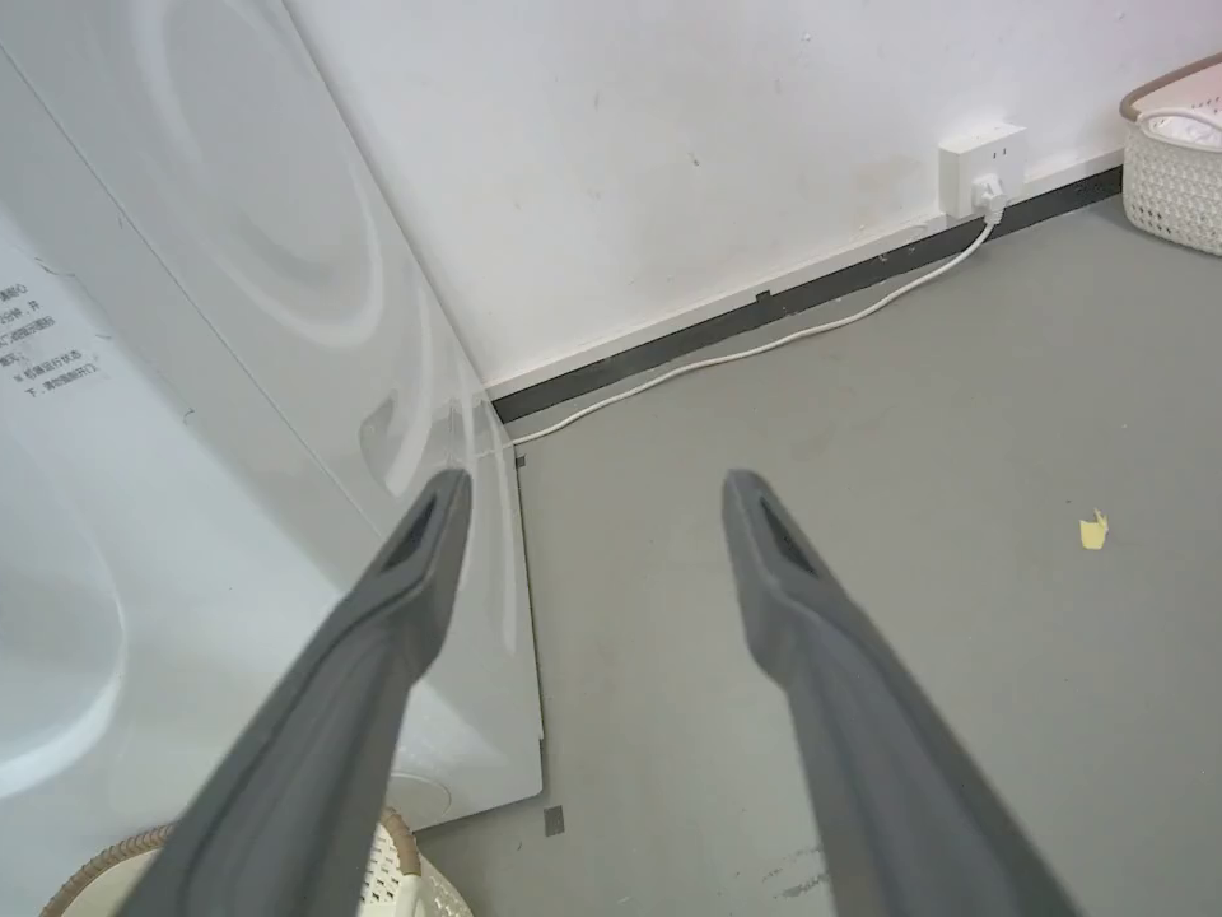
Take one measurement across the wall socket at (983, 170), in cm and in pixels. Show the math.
Physical size: about 10.8 cm
Edges: (940, 170), (1024, 170)
Size in pixels = 1024 - 940 = 84 px
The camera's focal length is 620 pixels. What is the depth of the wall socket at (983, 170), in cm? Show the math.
Depth = focal length * physical size / size in pixels = 620 * 10.8 / 84 = 79.7 cm
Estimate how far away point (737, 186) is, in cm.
75.1
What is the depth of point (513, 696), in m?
0.481
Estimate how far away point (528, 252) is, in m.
0.758
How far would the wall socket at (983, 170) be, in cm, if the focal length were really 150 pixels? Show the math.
Depth = focal length * physical size / size in pixels = 150 * 10.8 / 84 = 19.3 cm
